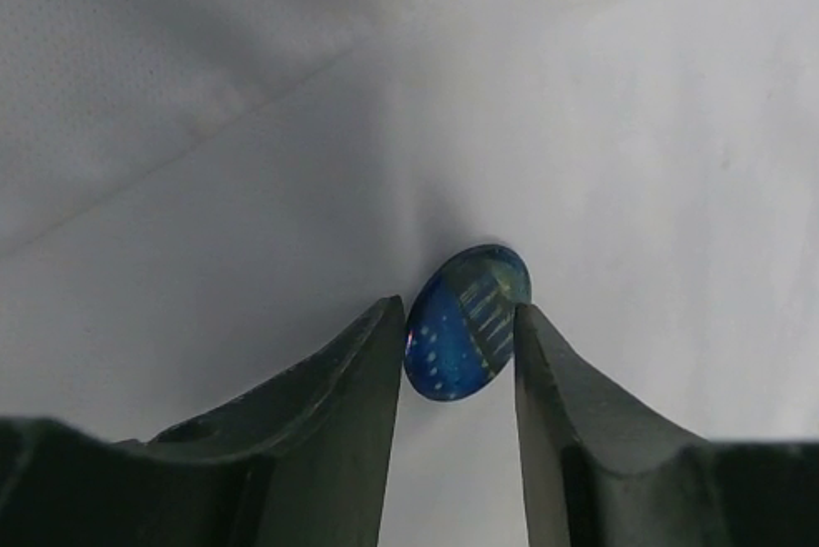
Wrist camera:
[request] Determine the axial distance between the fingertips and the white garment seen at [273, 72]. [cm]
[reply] about 2.0 centimeters
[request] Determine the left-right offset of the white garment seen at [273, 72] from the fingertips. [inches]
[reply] left 1.3 inches
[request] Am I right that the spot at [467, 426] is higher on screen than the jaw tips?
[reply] no
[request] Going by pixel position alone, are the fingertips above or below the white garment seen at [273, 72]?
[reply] below
